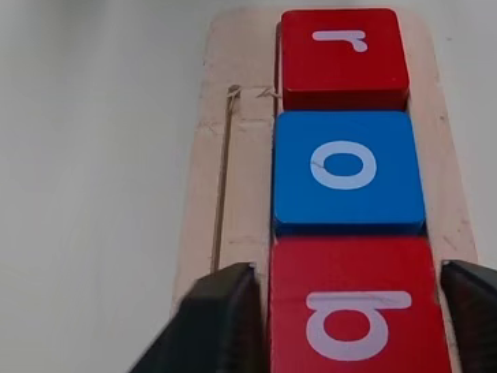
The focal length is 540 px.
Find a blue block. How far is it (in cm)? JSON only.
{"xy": [347, 178], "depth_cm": 11.7}
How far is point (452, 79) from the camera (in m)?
0.148
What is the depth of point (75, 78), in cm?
14.9
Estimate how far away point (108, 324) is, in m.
0.112
